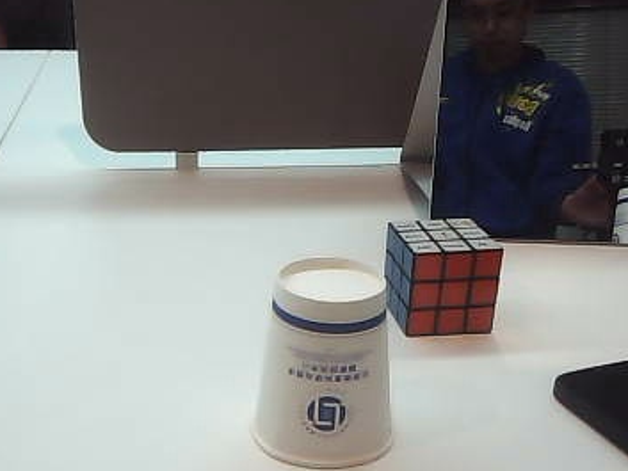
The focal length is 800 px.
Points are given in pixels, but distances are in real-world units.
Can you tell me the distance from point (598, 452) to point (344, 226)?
1.051 feet

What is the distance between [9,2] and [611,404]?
10.667 feet

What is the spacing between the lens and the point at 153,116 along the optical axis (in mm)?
784

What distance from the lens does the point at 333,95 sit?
81.2 cm

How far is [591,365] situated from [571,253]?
0.180m

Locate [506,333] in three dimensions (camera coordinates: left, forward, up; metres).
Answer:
(-0.121, 0.521, -0.063)

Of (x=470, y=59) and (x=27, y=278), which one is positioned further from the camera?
(x=470, y=59)

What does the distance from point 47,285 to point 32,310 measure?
0.127 feet

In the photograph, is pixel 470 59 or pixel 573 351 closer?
pixel 573 351

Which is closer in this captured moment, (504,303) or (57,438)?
(57,438)

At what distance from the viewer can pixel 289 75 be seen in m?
0.796

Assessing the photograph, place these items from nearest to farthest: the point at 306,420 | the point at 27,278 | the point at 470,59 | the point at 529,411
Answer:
the point at 306,420
the point at 529,411
the point at 27,278
the point at 470,59

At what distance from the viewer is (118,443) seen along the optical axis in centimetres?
38.8

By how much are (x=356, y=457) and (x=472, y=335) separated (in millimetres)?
163

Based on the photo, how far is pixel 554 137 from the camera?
0.667 metres

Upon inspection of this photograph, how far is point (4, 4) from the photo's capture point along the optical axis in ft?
10.489

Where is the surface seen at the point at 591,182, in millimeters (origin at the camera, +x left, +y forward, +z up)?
(-220, 671, 42)

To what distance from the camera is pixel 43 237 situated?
631 mm

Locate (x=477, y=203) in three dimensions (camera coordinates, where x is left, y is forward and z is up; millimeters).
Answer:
(-132, 672, 25)

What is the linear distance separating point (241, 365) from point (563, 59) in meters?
0.371

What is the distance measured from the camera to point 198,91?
0.784 metres

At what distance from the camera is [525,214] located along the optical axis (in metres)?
0.673

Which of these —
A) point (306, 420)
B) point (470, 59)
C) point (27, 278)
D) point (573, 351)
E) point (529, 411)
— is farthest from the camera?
point (470, 59)
